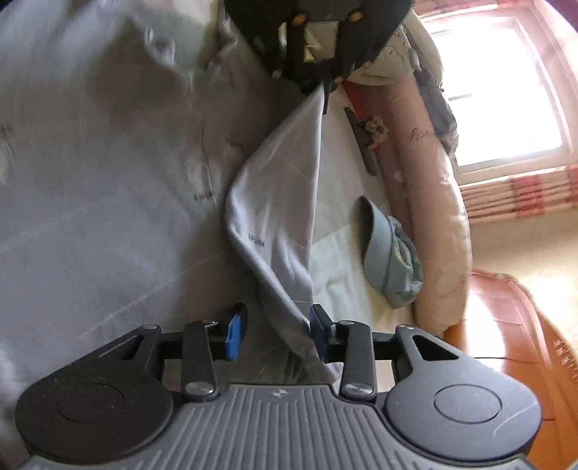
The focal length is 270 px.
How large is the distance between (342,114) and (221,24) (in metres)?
0.342

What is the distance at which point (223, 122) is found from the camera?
182 mm

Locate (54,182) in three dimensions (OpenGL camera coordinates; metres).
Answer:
(-0.102, 0.030, -0.087)

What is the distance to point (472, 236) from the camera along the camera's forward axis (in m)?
1.900

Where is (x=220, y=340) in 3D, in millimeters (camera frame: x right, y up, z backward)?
(-22, -33, -93)

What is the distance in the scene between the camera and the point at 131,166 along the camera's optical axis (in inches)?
4.79

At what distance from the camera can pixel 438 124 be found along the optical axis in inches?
23.76

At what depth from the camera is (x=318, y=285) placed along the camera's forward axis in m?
0.266

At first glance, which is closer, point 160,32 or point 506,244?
point 160,32

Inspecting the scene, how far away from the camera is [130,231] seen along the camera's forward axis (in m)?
0.119

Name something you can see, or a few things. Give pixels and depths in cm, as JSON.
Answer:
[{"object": "pink floral bolster", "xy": [444, 224], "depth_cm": 63.2}, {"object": "pale grey printed cotton garment", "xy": [278, 202], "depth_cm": 19.9}]

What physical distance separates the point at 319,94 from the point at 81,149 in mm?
169

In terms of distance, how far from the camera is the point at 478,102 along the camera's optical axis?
5.495ft

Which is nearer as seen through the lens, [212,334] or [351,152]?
[212,334]

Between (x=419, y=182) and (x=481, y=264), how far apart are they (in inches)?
58.36

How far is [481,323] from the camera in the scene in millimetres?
795

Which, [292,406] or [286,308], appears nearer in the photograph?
[292,406]

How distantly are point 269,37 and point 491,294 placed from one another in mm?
1393
